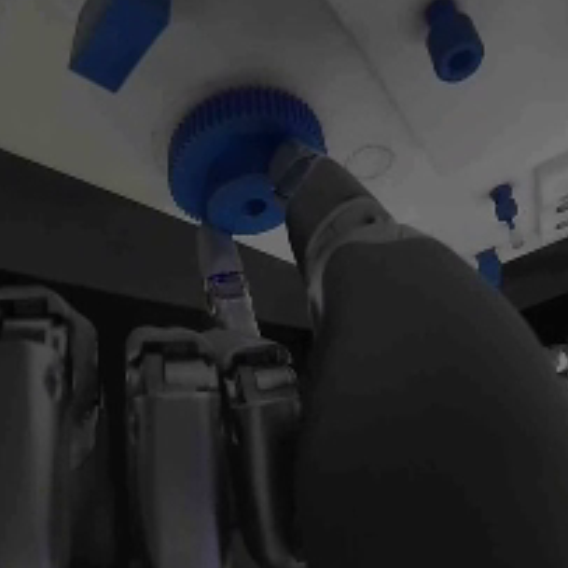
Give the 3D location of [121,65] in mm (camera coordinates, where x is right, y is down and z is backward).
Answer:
(-35, -37, -71)

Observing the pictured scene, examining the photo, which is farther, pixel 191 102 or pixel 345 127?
pixel 345 127

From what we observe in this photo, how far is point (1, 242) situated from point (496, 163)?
0.269m

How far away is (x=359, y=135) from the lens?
5.78 inches

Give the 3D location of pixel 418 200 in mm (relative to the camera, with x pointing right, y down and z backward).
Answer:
(75, -38, -202)

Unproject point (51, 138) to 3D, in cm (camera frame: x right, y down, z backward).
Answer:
(-8.5, -4.2, -12.0)

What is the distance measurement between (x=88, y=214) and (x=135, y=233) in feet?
0.097

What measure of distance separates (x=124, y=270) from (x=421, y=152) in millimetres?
183

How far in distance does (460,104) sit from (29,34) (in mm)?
136

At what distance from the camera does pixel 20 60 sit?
0.293ft

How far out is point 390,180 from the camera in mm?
179

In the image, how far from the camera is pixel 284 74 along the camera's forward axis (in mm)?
115

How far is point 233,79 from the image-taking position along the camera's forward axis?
0.114 metres

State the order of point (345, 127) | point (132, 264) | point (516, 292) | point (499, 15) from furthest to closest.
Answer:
point (516, 292) → point (132, 264) → point (345, 127) → point (499, 15)

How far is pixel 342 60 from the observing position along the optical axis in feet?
0.368

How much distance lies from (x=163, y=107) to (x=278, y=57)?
0.041 metres

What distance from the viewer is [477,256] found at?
0.967 feet

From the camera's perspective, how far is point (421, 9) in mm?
82

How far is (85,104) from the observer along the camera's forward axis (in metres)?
0.111

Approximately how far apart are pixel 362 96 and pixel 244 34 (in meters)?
0.048

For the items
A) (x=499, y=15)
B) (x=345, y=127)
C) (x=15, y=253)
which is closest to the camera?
(x=499, y=15)

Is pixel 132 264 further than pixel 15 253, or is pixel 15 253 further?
pixel 132 264

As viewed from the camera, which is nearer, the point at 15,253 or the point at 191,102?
the point at 191,102
